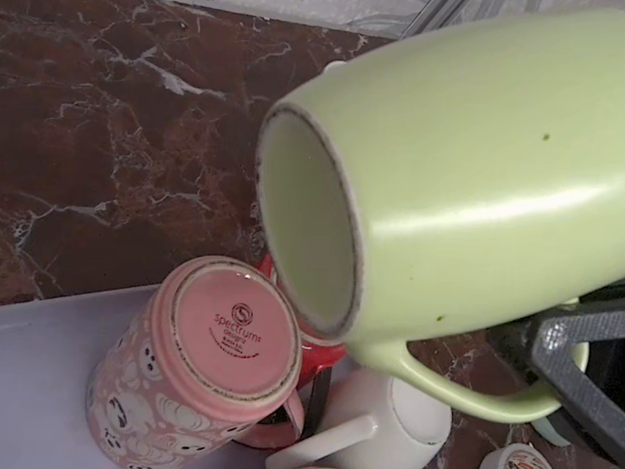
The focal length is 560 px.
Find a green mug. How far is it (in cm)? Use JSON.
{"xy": [482, 168], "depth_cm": 12.4}
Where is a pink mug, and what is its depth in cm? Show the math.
Position in the image: (199, 370)
Opposite edges: (160, 286), (219, 445)
Size in the image = sqrt((219 - 160)^2 + (445 - 286)^2) = 170 px
Real size: about 8.2 cm
Distance from the camera = focal length * real size / size in the image = 560 * 8.2 / 170 = 27.0 cm
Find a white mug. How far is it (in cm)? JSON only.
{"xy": [388, 422], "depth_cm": 34.4}
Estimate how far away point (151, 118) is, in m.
0.483
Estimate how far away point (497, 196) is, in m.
0.125
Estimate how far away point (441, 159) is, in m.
0.122
